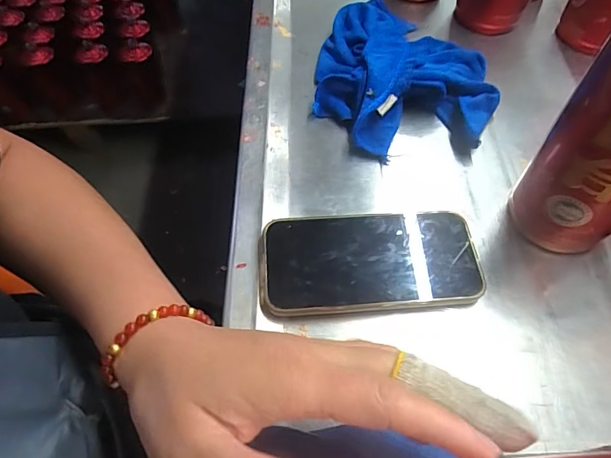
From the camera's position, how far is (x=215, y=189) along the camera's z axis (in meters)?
1.256

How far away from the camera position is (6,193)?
10.85 inches

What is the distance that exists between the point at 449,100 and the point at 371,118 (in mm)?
82

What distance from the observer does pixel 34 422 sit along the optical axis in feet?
0.665

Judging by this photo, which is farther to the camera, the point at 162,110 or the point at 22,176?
the point at 162,110

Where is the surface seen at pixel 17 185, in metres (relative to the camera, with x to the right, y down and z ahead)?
(-0.184, -0.028, 0.282)

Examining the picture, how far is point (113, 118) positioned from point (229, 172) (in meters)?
0.334

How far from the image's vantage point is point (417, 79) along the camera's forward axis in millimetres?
389

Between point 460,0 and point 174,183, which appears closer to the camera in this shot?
point 460,0

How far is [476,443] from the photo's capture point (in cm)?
16.0

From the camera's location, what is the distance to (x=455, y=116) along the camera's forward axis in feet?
1.313

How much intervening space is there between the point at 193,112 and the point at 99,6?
34.6 centimetres

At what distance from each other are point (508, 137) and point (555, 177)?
0.128m

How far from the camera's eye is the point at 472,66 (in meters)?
0.417

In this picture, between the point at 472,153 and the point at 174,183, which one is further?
the point at 174,183

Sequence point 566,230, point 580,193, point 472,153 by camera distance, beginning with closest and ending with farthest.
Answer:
point 580,193 → point 566,230 → point 472,153

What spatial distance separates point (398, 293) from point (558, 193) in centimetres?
12.8

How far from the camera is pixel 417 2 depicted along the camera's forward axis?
1.694 ft

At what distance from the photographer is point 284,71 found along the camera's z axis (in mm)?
450

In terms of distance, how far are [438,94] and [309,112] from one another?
12.2cm

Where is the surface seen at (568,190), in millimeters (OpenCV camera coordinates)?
(175, -25, 280)

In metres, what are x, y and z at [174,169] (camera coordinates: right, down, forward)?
(-0.374, -0.172, 1.244)

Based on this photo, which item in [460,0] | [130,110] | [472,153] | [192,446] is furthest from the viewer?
[130,110]
